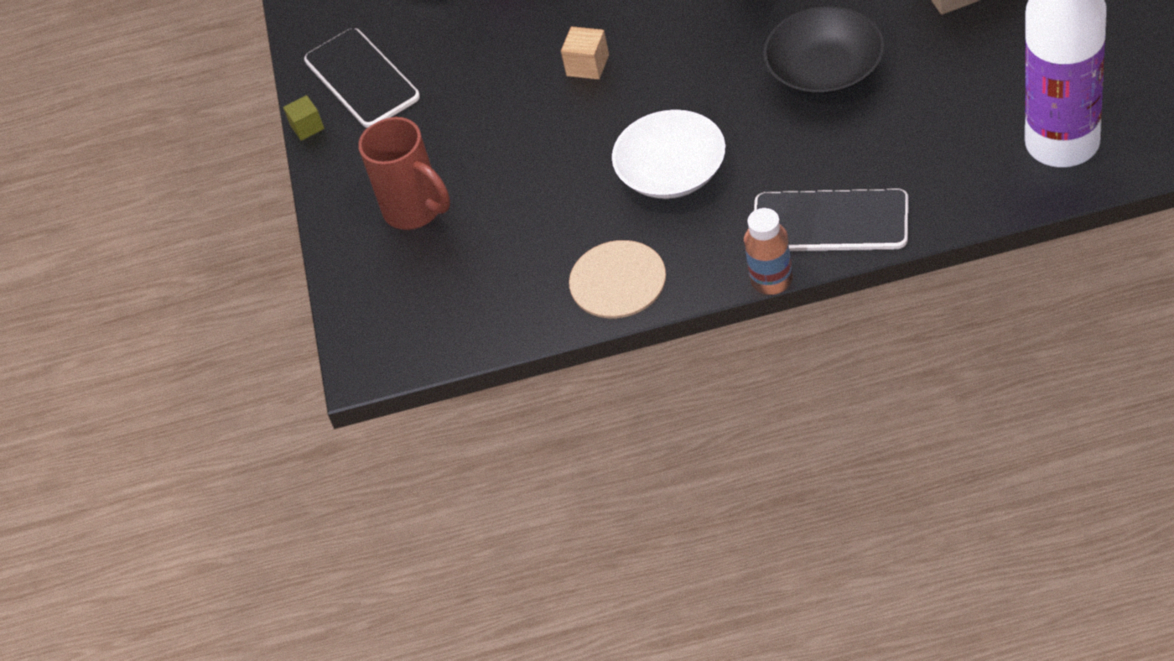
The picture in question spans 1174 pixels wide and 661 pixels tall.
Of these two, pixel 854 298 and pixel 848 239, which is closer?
pixel 848 239

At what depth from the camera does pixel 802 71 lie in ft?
7.54

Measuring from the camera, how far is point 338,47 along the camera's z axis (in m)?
2.44

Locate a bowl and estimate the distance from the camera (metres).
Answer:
[823, 49], 2.315 metres

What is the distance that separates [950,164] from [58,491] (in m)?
1.43

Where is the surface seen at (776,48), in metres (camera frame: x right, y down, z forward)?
(0.209, -0.310, 2.308)

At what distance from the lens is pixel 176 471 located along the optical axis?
296.2 centimetres

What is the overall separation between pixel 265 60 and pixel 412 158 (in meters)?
1.35

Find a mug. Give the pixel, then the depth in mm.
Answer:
[402, 174], 2187 mm

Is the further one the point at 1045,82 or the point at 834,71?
the point at 834,71

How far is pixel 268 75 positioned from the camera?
343.3cm

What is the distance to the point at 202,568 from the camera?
9.363ft

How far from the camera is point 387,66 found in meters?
2.40

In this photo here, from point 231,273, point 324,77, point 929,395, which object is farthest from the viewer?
point 231,273

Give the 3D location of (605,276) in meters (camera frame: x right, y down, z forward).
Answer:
(0.019, -0.056, 2.165)

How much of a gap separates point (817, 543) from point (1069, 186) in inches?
29.25

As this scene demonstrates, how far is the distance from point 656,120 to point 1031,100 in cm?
39.9

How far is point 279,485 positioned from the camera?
114.93 inches

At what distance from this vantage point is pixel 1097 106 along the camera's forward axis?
211.3cm
